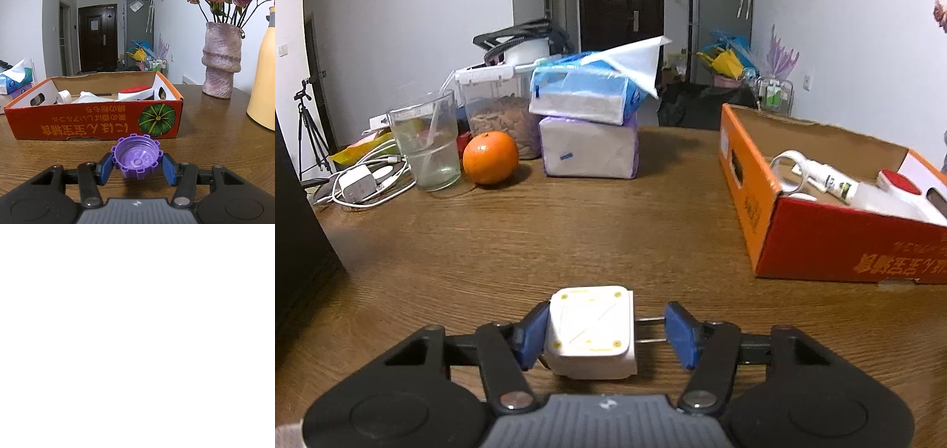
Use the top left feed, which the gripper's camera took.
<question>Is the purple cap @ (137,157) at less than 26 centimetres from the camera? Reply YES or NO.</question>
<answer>YES</answer>
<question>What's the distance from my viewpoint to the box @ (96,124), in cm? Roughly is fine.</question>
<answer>It's about 23 centimetres away.</answer>
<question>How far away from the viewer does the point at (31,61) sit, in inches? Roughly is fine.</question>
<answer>Close to 85 inches.</answer>
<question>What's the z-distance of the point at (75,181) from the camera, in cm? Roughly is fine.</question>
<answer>It's about 9 centimetres away.</answer>
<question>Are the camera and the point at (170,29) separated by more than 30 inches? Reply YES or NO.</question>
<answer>YES</answer>
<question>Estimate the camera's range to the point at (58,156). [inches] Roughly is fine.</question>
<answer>Maybe 8 inches.</answer>
